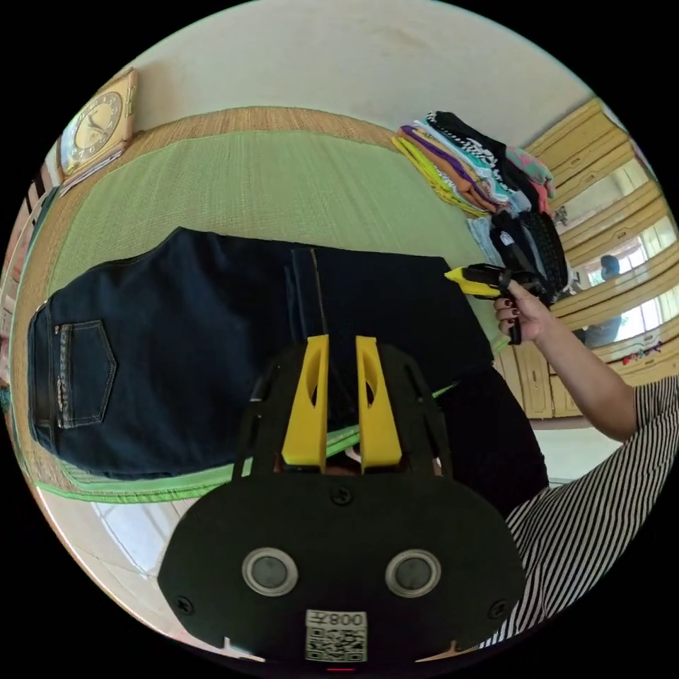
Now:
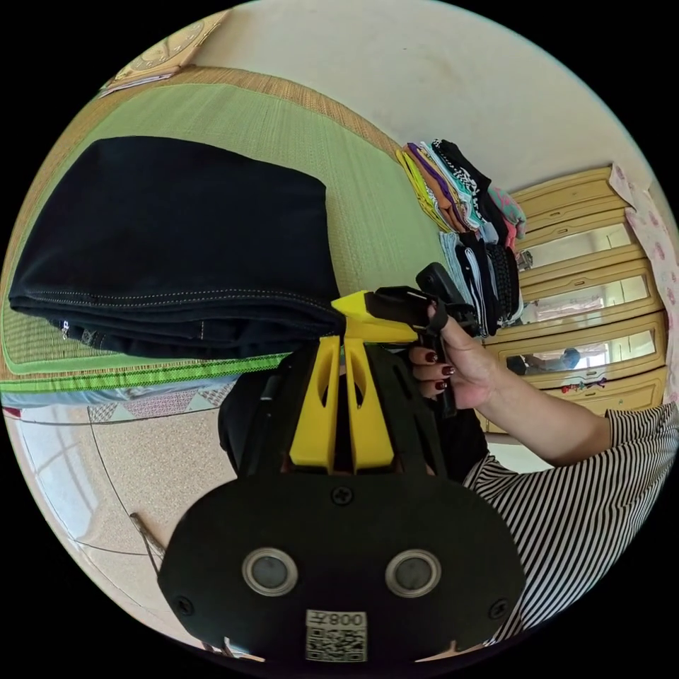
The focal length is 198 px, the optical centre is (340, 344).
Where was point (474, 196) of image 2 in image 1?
[494, 168]
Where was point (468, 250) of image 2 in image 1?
[502, 234]
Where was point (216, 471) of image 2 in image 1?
hidden
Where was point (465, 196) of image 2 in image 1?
[483, 172]
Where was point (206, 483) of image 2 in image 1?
hidden
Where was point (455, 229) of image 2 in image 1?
[483, 209]
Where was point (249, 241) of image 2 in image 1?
[239, 350]
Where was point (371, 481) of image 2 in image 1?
on the gripper
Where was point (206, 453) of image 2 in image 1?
hidden
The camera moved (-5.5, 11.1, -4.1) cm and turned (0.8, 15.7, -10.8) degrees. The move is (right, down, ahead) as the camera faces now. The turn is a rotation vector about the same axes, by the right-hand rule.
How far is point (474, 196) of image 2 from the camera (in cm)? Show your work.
In image 1: (494, 168)
Lens distortion: too large to triangulate
Estimated depth ~ 53.1 cm
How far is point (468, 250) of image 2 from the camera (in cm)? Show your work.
In image 1: (502, 234)
Lens distortion: too large to triangulate
Estimated depth ~ 60.5 cm
